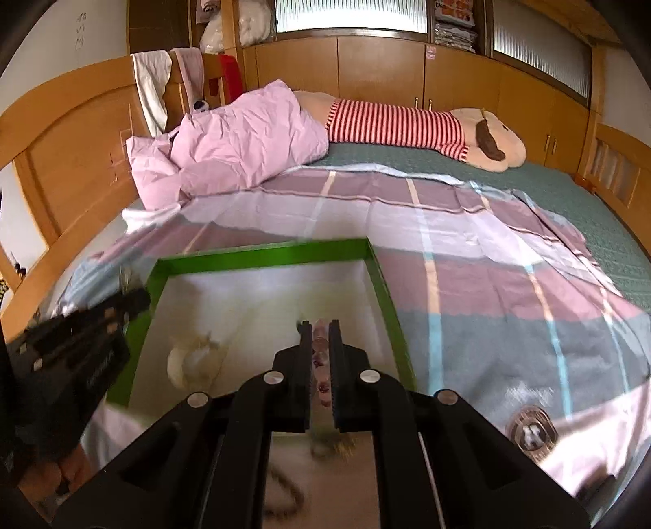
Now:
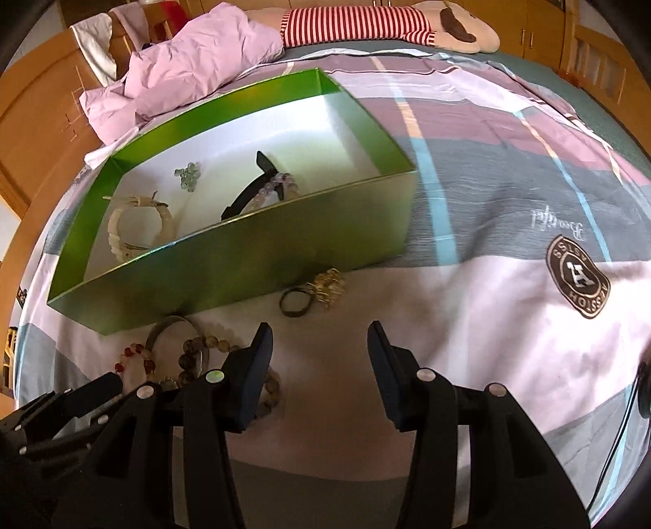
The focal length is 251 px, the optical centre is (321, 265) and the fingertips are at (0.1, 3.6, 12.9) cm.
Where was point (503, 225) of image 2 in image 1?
[480, 406]
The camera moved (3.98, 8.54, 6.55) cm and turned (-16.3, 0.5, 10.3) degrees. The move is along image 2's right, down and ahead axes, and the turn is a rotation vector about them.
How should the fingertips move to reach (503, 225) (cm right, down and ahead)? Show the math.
Match in image 1: (480, 406)
Lens distortion: too large to triangulate
Depth by eye ≈ 15.2 cm
Right of the camera ≈ 13.7 cm
Down from the camera ≈ -3.0 cm
From the fingertips = (right, down, depth) - fingertips = (13.7, -3.0, 15.2) - (0.1, 3.6, 12.9) = (13.6, -6.6, 2.3) cm
Between the fingers? no
